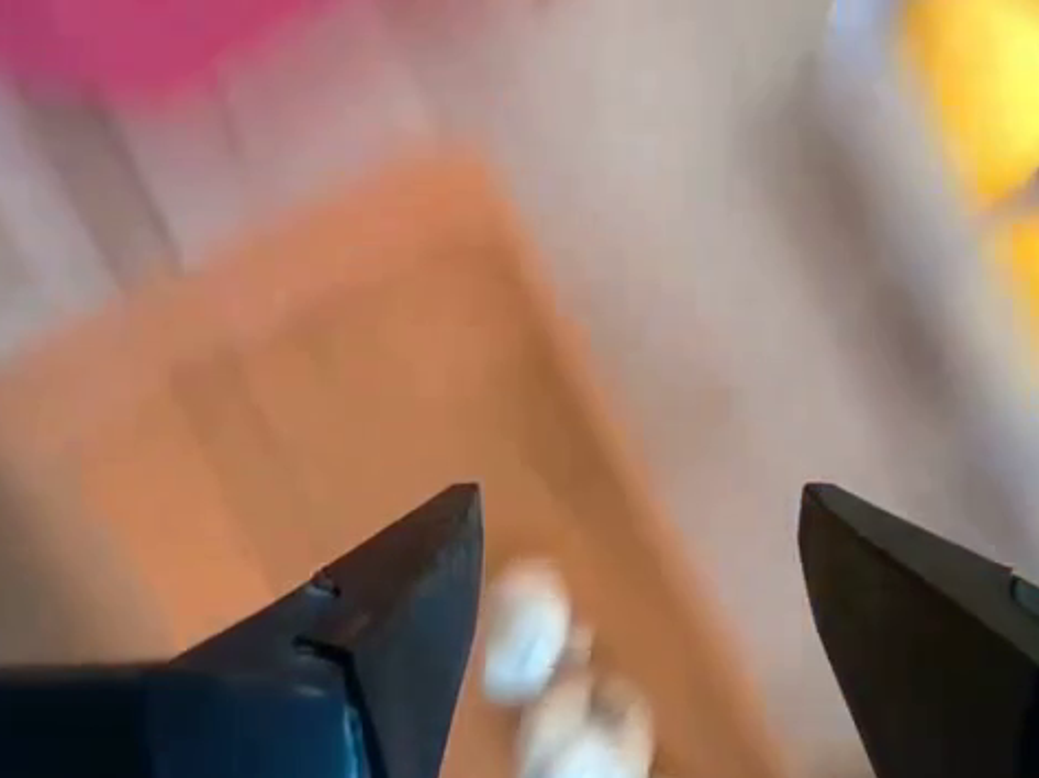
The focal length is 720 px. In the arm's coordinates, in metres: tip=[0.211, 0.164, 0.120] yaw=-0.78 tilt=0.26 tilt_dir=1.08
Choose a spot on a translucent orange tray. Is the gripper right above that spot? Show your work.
Translucent orange tray: pixel (135, 484)
Spot straight below the gripper: (650, 409)
Error right in the image ≈ -0.173 m
Error up in the image ≈ -0.027 m
Image right, in the arm's axes = (cos(yaw), sin(yaw)) = (cos(-0.78), sin(-0.78)) = (0.711, -0.703)
Image up, in the arm's axes = (-sin(yaw), cos(yaw)) = (0.703, 0.711)
Move = error right × image right + error up × image up = -0.173 × (0.711, -0.703) + (-0.027) × (0.703, 0.711) = (-0.142, 0.102) m
Target = tip + move = (0.211, 0.164) + (-0.142, 0.102) = (0.069, 0.266) m
Length of the move = √((-0.142)² + 0.102²) = 0.175 m
Lined up (within 0.02 m)? 0.175 ≥ 0.02, so no
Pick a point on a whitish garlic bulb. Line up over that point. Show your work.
Whitish garlic bulb: pixel (530, 603)
Spot straight below the gripper: (650, 409)
Error right in the image ≈ -0.034 m
Error up in the image ≈ -0.050 m
Image right, in the arm's axes = (cos(yaw), sin(yaw)) = (cos(-0.78), sin(-0.78)) = (0.711, -0.703)
Image up, in the arm's axes = (-sin(yaw), cos(yaw)) = (0.703, 0.711)
Move = error right × image right + error up × image up = -0.034 × (0.711, -0.703) + (-0.050) × (0.703, 0.711) = (-0.059, -0.012) m
Target = tip + move = (0.211, 0.164) + (-0.059, -0.012) = (0.152, 0.152) m
Length of the move = √((-0.059)² + (-0.012)²) = 0.060 m
Lined up to begin with (within 0.02 m)? 0.060 ≥ 0.02, so no
